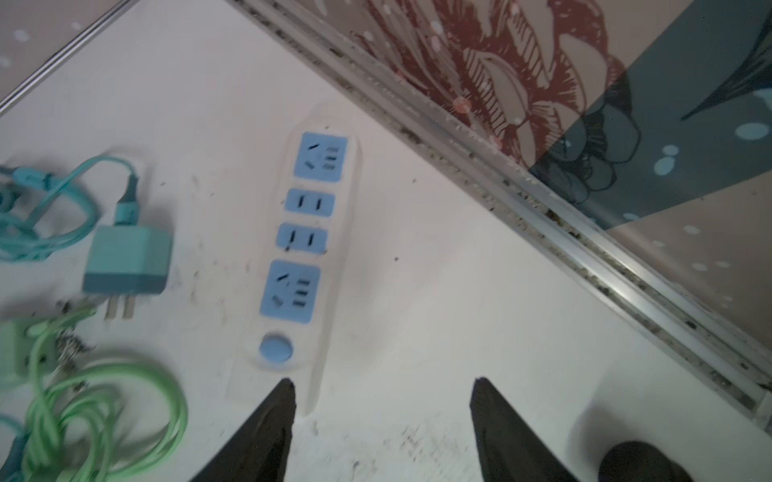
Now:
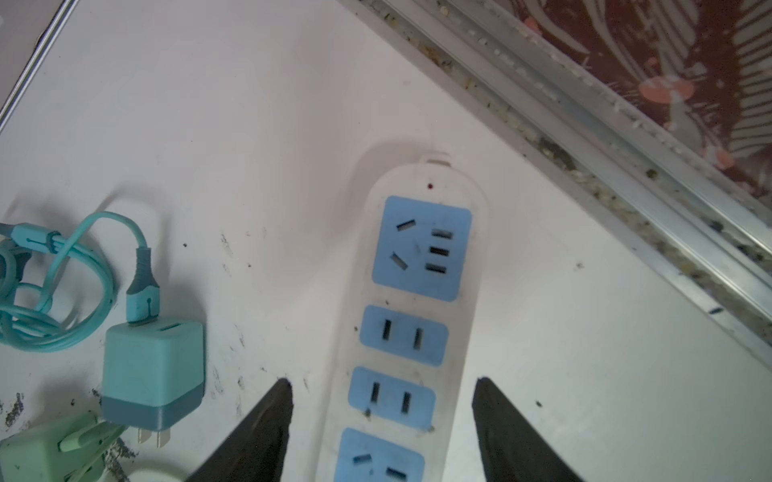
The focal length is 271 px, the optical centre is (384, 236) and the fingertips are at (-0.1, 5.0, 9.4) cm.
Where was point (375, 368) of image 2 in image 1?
[293, 222]
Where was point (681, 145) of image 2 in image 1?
[479, 137]
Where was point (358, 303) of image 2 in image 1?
[284, 188]
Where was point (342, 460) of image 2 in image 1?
[270, 281]
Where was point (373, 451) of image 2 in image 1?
[290, 271]
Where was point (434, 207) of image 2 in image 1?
[328, 137]
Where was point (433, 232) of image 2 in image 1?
[327, 149]
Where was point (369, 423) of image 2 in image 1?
[288, 254]
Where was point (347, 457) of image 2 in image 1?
[273, 278]
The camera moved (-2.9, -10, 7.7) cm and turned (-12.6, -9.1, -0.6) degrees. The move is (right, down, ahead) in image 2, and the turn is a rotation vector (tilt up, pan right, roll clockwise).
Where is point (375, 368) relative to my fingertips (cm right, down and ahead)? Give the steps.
Same point in image 1: (293, 222)
Lens distortion: small
With the camera's turn undone = (293, 222) rotated by (12.6, 9.1, 0.6) degrees = (337, 162)
Shift in y = 162 - 368 = -206 px
Pixels from centre = 162 - 236 = -74 px
Depth = (focal length · move down - pixels from centre · move ahead) / shift = (271 · (-10) - (-74) · 7.7) / (-206) = (-2710 - (-569.8)) / (-206) = -2140.2 / (-206) = 10.4 cm
Right of the camera ≈ -0.4 cm
Down from the camera ≈ 4.7 cm
From the fingertips = (right, down, depth) - fingertips = (-0.4, 4.7, 10.4) - (-0.1, 5.0, 9.4) = (-0.3, -0.3, 1.0) cm
If I closed now, would that point be between the fingertips? maybe
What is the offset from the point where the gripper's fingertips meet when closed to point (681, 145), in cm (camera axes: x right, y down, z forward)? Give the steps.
Same point in image 1: (479, 137)
Lens distortion: small
With the camera's turn undone = (479, 137) rotated by (12.6, 9.1, 0.6) degrees = (548, 52)
Shift in x = 548 - 681 = -133 px
Pixels from centre = 548 - 384 = 164 px
Depth = (focal length · move right - pixels from centre · move ahead) / shift = (271 · (-2.9) - 164 · 7.7) / (-133) = (-785.9 - 1262.8) / (-133) = -2048.7 / (-133) = 15.4 cm
Right of the camera ≈ 16.9 cm
Down from the camera ≈ -4.9 cm
From the fingertips = (right, down, depth) - fingertips = (16.9, -4.9, 15.4) - (-0.1, 5.0, 9.4) = (17.0, -9.9, 6.0) cm
If I closed now, would that point be between the fingertips? no
